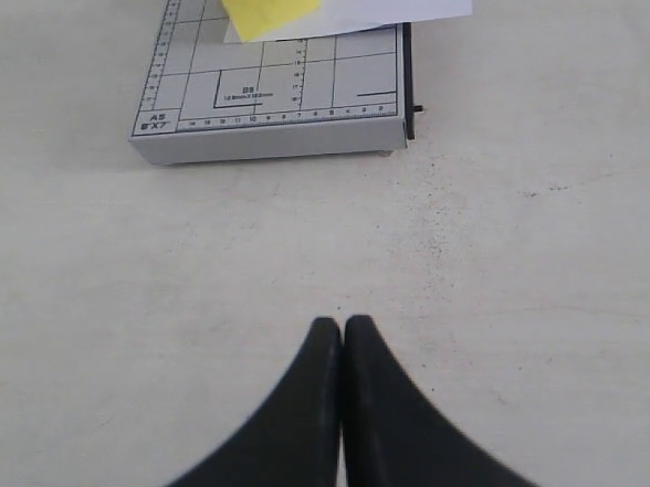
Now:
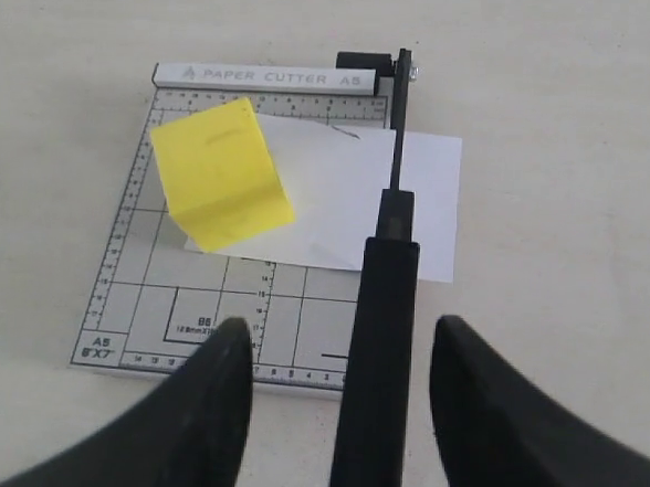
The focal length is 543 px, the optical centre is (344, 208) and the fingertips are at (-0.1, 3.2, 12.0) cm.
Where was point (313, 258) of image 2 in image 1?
[340, 28]
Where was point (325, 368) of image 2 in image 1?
[362, 103]
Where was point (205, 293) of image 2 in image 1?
[246, 70]
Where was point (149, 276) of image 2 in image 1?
[195, 66]
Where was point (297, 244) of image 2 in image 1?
[325, 23]
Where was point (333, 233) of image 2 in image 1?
[357, 6]
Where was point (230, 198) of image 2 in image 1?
out of view
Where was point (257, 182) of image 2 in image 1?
out of view
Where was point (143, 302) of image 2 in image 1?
[191, 84]
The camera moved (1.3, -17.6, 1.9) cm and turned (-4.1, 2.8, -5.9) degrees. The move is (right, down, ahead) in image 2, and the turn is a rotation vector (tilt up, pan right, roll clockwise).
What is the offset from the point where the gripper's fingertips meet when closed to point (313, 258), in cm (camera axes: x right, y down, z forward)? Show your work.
Same point in image 1: (340, 28)
Lens distortion: small
Without the rotation = (340, 28) rotated by (4.1, -2.8, 5.9) degrees = (334, -17)
Disparity in y = -17 - 258 = -275 px
Pixels from centre = -17 - 208 = -225 px
Depth = (focal length × move down - pixels from centre × move ahead) / disparity = (543 × (-17.6) - (-225) × 1.9) / (-275) = (-9556.8 - (-427.5)) / (-275) = -9129.3 / (-275) = 33.2 cm
Right of the camera = (x - centre x) × depth / focal length = (313 - 344) × 33.2 / 543 = -1.9 cm
Down from the camera = (y - centre y) × depth / focal length = (258 - 208) × 33.2 / 543 = 3.1 cm
From the fingertips = (right, down, depth) - fingertips = (-1.9, 3.1, 33.2) - (-0.1, 3.2, 12.0) = (-1.8, -0.1, 21.2) cm
Between the fingers? no
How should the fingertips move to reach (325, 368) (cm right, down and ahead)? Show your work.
Same point in image 1: (362, 103)
Lens distortion: small
Without the rotation = (362, 103) rotated by (4.1, -2.8, 5.9) degrees = (348, 63)
Disparity in y = 63 - 368 = -305 px
Pixels from centre = 63 - 208 = -145 px
Depth = (focal length × move down - pixels from centre × move ahead) / disparity = (543 × (-17.6) - (-145) × 1.9) / (-305) = (-9556.8 - (-275.5)) / (-305) = -9281.3 / (-305) = 30.4 cm
Right of the camera = (x - centre x) × depth / focal length = (325 - 344) × 30.4 / 543 = -1.1 cm
Down from the camera = (y - centre y) × depth / focal length = (368 - 208) × 30.4 / 543 = 9.0 cm
From the fingertips = (right, down, depth) - fingertips = (-1.1, 9.0, 30.4) - (-0.1, 3.2, 12.0) = (-1.0, 5.8, 18.4) cm
Between the fingers? no
